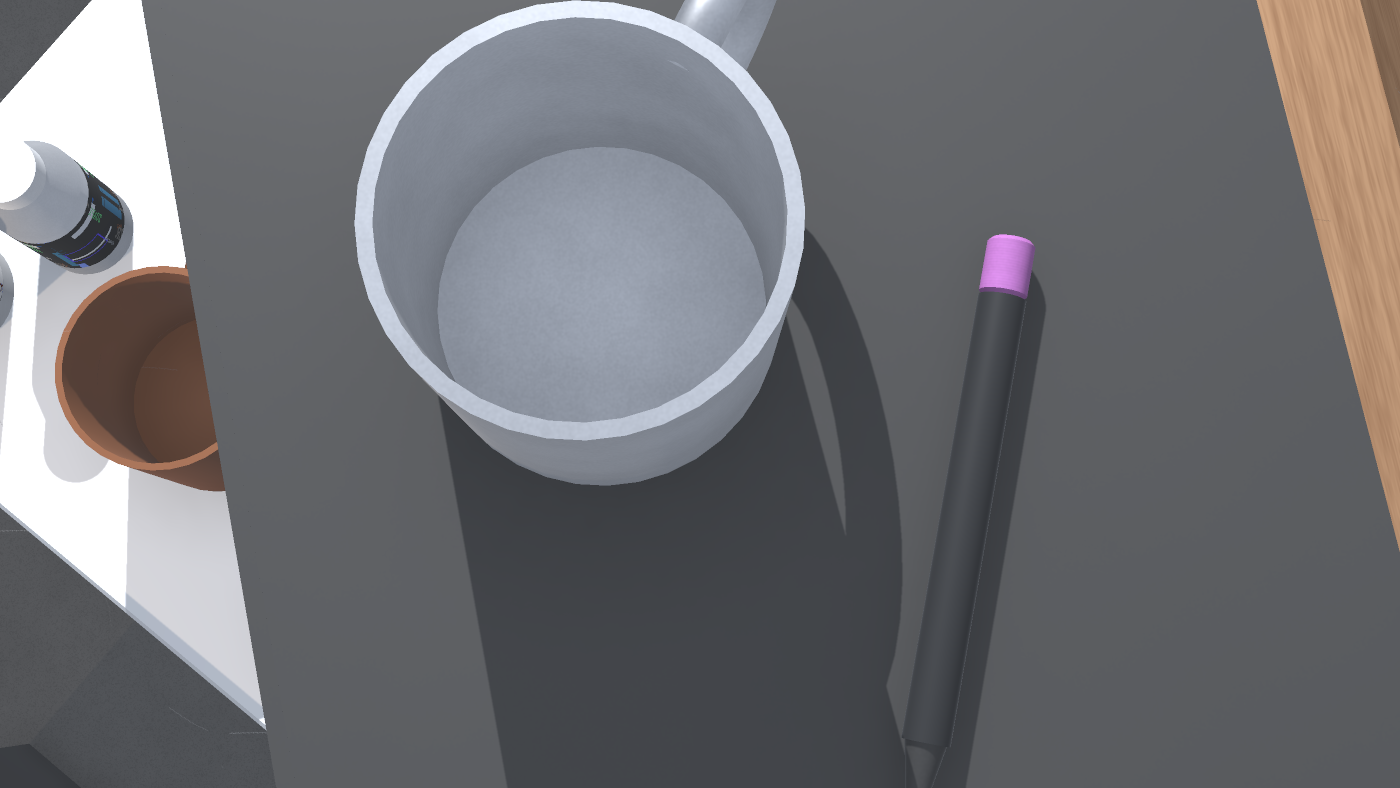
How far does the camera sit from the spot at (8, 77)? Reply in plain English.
In this image, the depth of the spot at (8, 77) is roughly 1872 millimetres.
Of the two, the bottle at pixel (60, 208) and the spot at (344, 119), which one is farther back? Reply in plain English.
For the bottle at pixel (60, 208) versus the spot at (344, 119), the deeper object is the bottle at pixel (60, 208).
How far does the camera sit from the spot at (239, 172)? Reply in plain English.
The spot at (239, 172) lies at roughly 392 millimetres from the camera.
